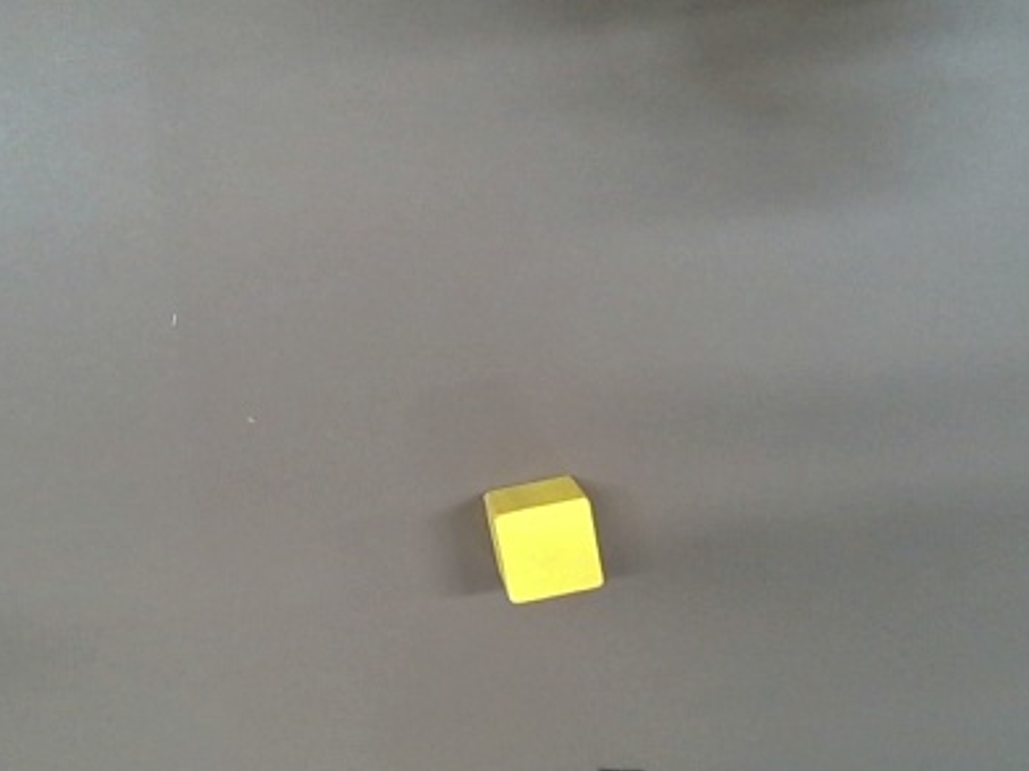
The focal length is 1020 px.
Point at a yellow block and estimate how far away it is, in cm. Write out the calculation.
Position in the image: (544, 541)
Edges: (532, 482), (556, 592)
Size in pixels = sqrt((556 - 532)^2 + (592 - 482)^2) = 113 px
Actual size ≈ 6.0 cm
Distance from the camera = focal length * actual size / size in pixels = 1020 * 6.0 / 113 = 54.2 cm
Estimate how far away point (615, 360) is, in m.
0.549
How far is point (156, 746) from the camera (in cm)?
59.7
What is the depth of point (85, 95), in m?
0.521
